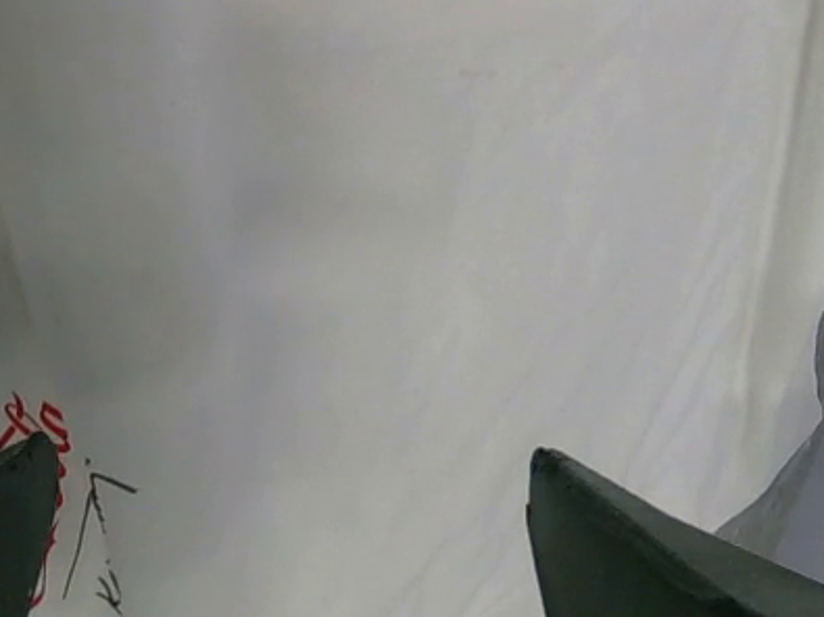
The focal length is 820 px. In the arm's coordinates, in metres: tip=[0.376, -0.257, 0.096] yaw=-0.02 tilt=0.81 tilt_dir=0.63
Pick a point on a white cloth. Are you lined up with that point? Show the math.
White cloth: pixel (309, 188)
Where the gripper would land if lowered straight down: (96, 330)
Offset right in the picture ≈ 0.066 m
Offset up in the picture ≈ 0.027 m
Picture right, in the arm's axes = (cos(yaw), sin(yaw)) = (cos(-0.02), sin(-0.02)) = (1.000, -0.020)
Picture up, in the arm's axes = (-sin(yaw), cos(yaw)) = (0.020, 1.000)
Move = offset right × picture right + offset up × picture up = 0.066 × (1.000, -0.020) + 0.027 × (0.020, 1.000) = (0.067, 0.026) m
New position = tip + move = (0.376, -0.257) + (0.067, 0.026) = (0.443, -0.231) m
Distance to move = √(0.067² + 0.026²) = 0.072 m
Lined up (within 0.02 m)? 0.072 ≥ 0.02, so no
